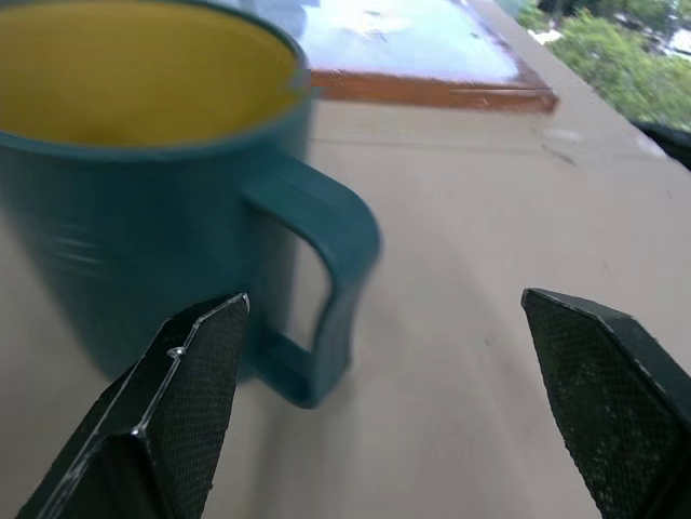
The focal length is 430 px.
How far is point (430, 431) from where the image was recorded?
0.131 m

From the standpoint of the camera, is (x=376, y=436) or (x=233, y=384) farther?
(x=376, y=436)

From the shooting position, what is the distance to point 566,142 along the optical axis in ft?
0.963

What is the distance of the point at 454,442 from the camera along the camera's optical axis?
129mm

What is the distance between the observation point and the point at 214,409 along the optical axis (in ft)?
0.256

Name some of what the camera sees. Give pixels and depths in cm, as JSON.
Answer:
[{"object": "handle", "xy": [354, 240], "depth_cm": 8.9}]

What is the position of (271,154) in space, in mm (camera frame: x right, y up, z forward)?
(-14, 22, 87)

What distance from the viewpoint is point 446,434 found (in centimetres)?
13.1

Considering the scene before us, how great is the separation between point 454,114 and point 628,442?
26.9cm

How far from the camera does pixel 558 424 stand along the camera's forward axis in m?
0.086

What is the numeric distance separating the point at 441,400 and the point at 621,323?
0.254 ft

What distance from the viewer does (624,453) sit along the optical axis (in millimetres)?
65

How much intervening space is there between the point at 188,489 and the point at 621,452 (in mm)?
68

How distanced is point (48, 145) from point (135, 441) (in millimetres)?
50

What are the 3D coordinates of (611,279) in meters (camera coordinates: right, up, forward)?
(0.125, -0.009, 0.194)

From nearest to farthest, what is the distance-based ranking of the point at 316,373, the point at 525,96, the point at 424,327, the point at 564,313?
the point at 564,313
the point at 316,373
the point at 424,327
the point at 525,96

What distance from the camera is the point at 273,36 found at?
0.117 metres

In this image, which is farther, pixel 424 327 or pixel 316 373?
pixel 424 327
